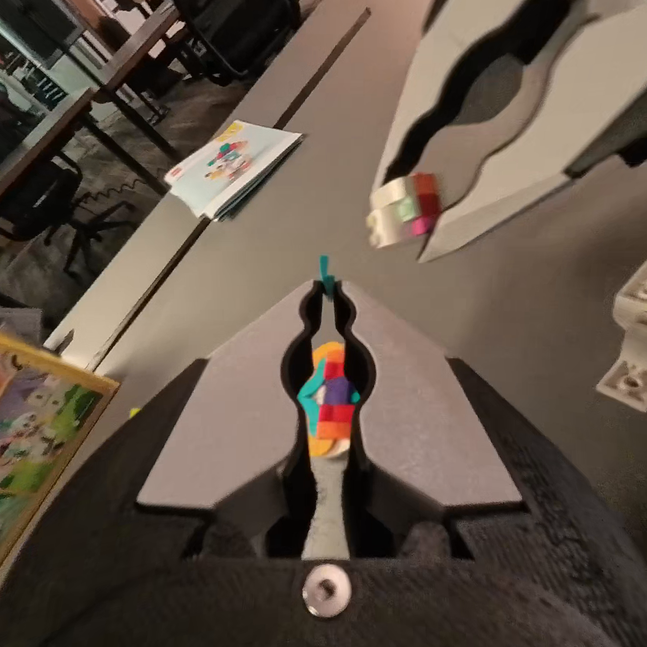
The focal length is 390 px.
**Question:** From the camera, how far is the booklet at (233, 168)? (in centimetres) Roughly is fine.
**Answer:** 43 cm

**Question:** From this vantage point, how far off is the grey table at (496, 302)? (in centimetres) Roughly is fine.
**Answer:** 20 cm

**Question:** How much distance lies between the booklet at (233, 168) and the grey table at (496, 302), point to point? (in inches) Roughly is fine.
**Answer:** 13 in

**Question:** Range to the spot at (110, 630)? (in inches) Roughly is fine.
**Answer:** 2 in

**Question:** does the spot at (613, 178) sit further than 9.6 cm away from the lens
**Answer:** Yes

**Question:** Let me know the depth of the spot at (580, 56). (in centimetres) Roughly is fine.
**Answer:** 11 cm

